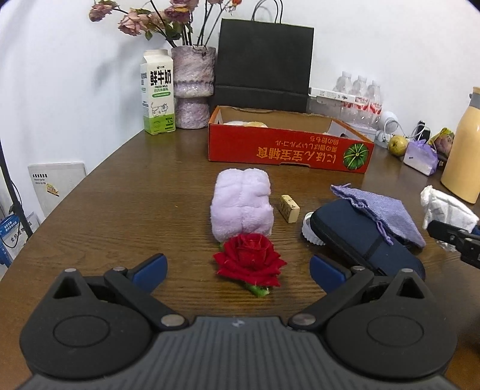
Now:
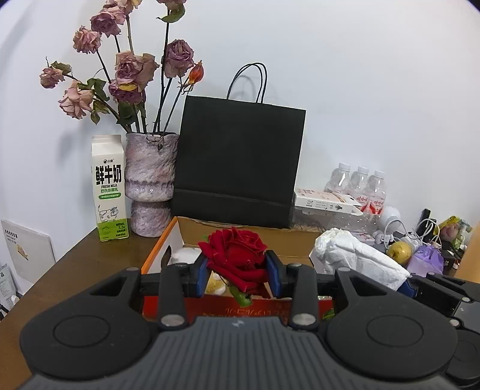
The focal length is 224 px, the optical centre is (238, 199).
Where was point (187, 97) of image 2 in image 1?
[223, 19]
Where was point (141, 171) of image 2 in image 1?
[188, 73]
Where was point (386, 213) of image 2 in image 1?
[385, 115]
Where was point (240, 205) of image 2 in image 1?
[269, 95]
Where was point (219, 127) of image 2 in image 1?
[249, 39]
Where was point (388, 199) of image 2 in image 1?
[386, 105]
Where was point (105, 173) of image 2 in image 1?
[158, 76]
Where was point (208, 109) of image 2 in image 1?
[239, 27]
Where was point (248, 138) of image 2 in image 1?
[272, 46]
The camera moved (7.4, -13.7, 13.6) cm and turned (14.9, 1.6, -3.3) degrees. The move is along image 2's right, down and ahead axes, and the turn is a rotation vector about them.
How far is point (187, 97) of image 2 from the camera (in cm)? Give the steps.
Same point in image 1: (223, 19)
Lens distortion: too large to triangulate
Depth: about 42.2 cm
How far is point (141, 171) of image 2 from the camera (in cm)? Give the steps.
Same point in image 1: (188, 73)
Lens distortion: too large to triangulate
Depth: about 43.7 cm
